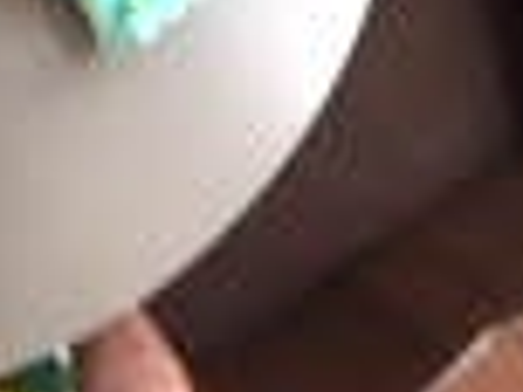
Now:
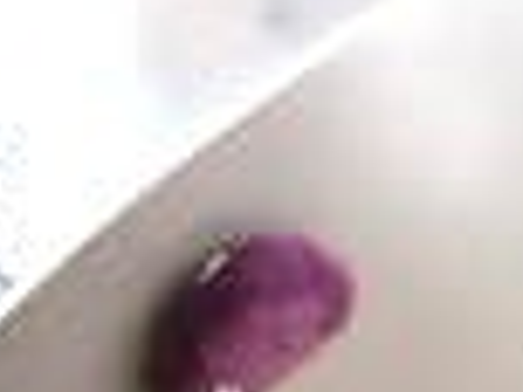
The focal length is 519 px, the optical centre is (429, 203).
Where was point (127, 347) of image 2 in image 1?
out of view
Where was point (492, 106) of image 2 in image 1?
out of view
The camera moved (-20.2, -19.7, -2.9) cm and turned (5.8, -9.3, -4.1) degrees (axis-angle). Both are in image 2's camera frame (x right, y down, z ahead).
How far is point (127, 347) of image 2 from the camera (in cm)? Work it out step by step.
In image 1: out of view, so can't triangulate
Depth ~ 29.0 cm
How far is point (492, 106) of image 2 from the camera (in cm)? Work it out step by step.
In image 1: out of view, so can't triangulate
Depth ~ 40.9 cm
